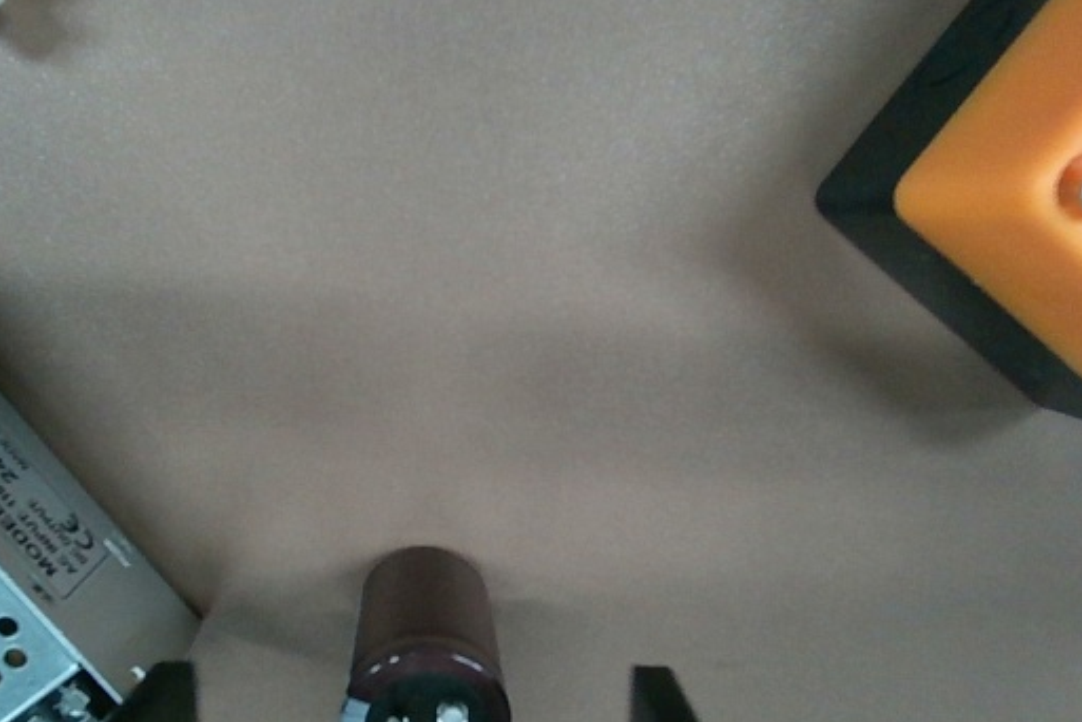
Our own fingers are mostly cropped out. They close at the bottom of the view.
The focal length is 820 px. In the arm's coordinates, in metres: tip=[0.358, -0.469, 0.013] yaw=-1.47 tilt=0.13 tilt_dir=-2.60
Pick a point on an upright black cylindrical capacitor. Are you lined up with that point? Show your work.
Upright black cylindrical capacitor: pixel (427, 678)
Going straight down, the gripper lands at: (413, 719)
Error right in the image ≈ 0.003 m
Error up in the image ≈ 0.021 m
Image right, in the arm's axes = (cos(yaw), sin(yaw)) = (cos(-1.47), sin(-1.47)) = (0.101, -0.995)
Image up, in the arm's axes = (-sin(yaw), cos(yaw)) = (0.995, 0.101)
Move = error right × image right + error up × image up = 0.003 × (0.101, -0.995) + 0.021 × (0.995, 0.101) = (0.021, -0.001) m
New position = tip + move = (0.358, -0.469) + (0.021, -0.001) = (0.379, -0.470) m
Length of the move = √(0.021² + (-0.001)²) = 0.021 m
Lined up (within 0.02 m)? 0.021 ≥ 0.02, so no
